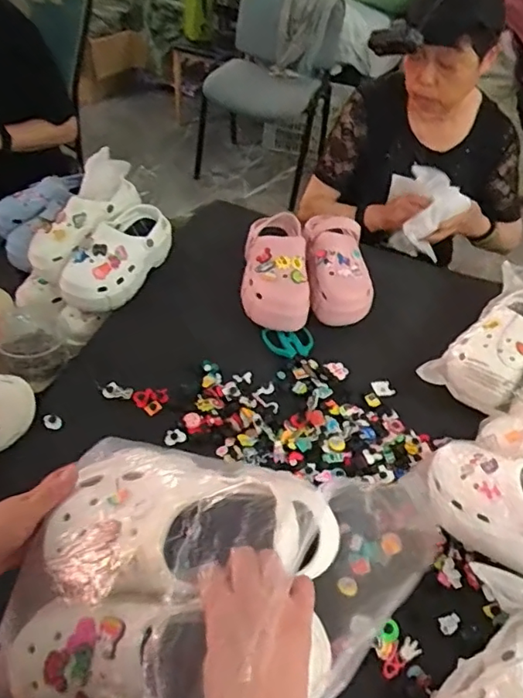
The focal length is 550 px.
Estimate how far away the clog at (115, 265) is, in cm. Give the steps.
Opposite edges: (158, 208), (71, 306)
Real size ≈ 23.6 cm
Size in the image = √((158 - 71)² + (306 - 208)²) = 131 px
Distance = focal length · real size / size in the image = 550 · 23.6 / 131 = 99.1 cm
